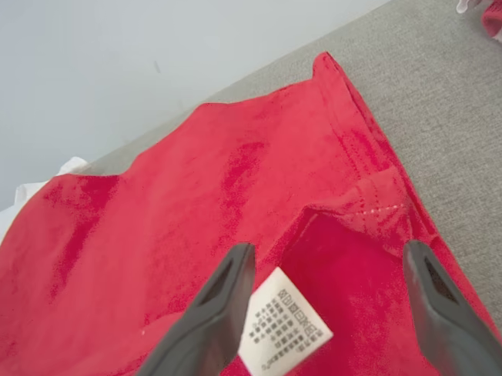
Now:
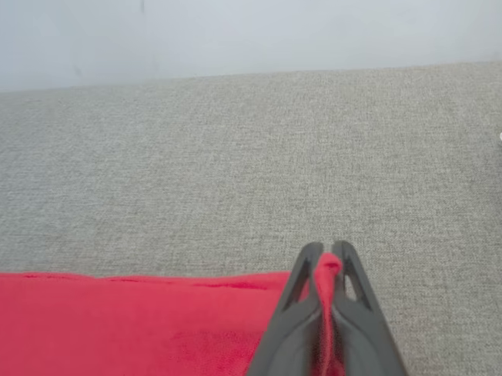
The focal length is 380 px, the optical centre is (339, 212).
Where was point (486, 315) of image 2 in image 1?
[477, 129]
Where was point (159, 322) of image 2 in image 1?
[239, 223]
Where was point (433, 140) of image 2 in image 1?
[406, 41]
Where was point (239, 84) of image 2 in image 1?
[247, 77]
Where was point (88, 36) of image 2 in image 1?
[129, 110]
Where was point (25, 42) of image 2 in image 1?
[87, 135]
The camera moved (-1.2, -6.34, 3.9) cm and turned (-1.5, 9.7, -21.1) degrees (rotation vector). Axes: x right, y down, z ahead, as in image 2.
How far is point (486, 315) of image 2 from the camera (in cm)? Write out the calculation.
Same point in image 1: (477, 129)
Lens distortion: small
Without the rotation = (477, 129) rotated by (1.5, -9.7, 21.1) degrees = (431, 165)
Disparity in y = 165 - 315 = -150 px
Pixels from centre = 165 - 212 = -47 px
Depth = (focal length · move down - pixels from centre · move ahead) / disparity = (380 · (-6.34) - (-47) · 3.9) / (-150) = (-2409.2 - (-183.3)) / (-150) = -2225.9 / (-150) = 14.8 cm
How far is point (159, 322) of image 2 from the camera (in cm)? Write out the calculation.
Same point in image 1: (239, 223)
Lens distortion: small
Without the rotation = (239, 223) rotated by (1.5, -9.7, 21.1) degrees = (173, 162)
Disparity in y = 162 - 322 = -160 px
Pixels from centre = 162 - 212 = -50 px
Depth = (focal length · move down - pixels from centre · move ahead) / disparity = (380 · (-6.34) - (-50) · 3.9) / (-160) = (-2409.2 - (-195)) / (-160) = -2214.2 / (-160) = 13.8 cm
